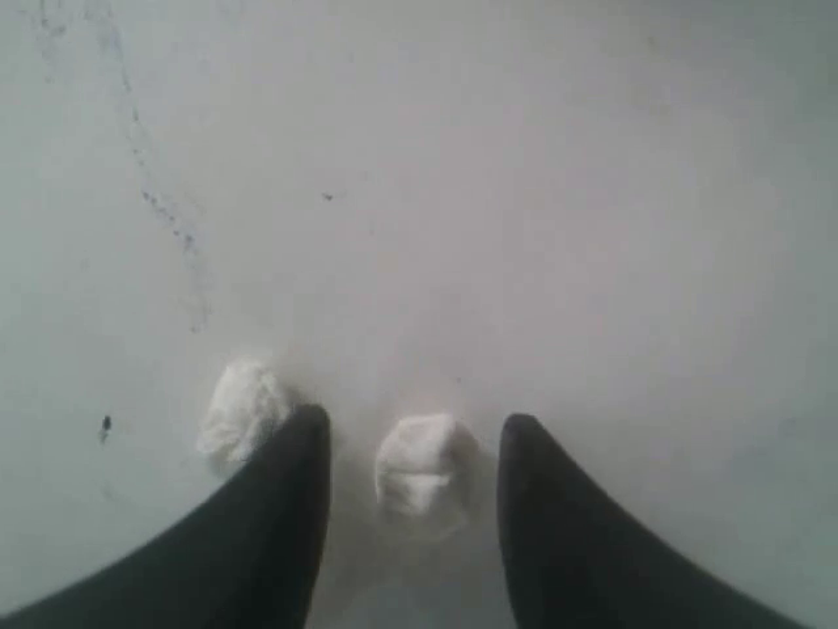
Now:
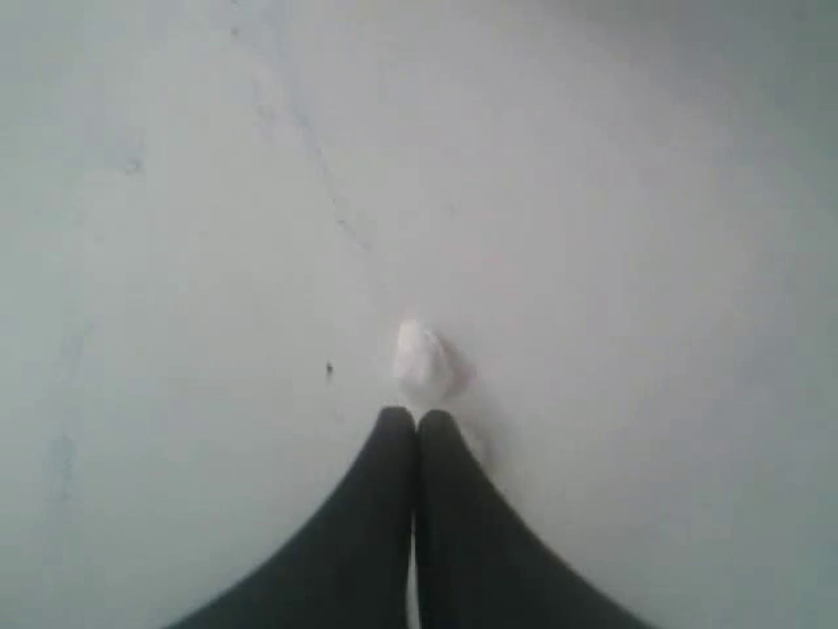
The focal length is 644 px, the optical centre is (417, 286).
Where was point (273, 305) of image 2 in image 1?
[28, 315]
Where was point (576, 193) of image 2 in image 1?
[524, 180]
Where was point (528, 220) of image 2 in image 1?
[447, 215]
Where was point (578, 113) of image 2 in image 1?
[536, 56]
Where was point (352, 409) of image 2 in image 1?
[145, 492]
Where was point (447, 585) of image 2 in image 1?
on the gripper
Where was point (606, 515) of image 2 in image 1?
out of view
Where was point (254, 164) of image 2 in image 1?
[18, 84]
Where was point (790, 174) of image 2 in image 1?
out of view
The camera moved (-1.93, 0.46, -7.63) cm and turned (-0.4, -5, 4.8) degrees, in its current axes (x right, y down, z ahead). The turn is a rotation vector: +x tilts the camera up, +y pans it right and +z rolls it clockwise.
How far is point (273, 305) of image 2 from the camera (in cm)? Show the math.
Same point in image 1: (28, 315)
Lens distortion: small
With the camera's turn undone = (28, 315) rotated by (0.4, 5, -4.8) degrees = (104, 338)
Disparity in x = 104 − 273 = -169 px
Pixels from centre = 104 − 417 = -313 px
Depth = (focal length × move right − pixels from centre × move ahead) ÷ disparity = (644 × (-1.93) − (-313) × (-7.63)) ÷ (-169) = (-1242.92 − 2388.19) ÷ (-169) = -3631.11 ÷ (-169) = 21.5 cm
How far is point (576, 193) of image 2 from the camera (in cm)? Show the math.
Same point in image 1: (524, 180)
Lens distortion: small
With the camera's turn undone = (524, 180) rotated by (0.4, 5, -4.8) degrees = (573, 162)
Disparity in y = 162 − 193 = -31 px
Pixels from centre = 162 − 286 = -124 px
Depth = (focal length × move down − pixels from centre × move ahead) ÷ disparity = (644 × 0.46 − (-124) × (-7.63)) ÷ (-31) = (296.24 − 946.12) ÷ (-31) = -649.88 ÷ (-31) = 21.0 cm
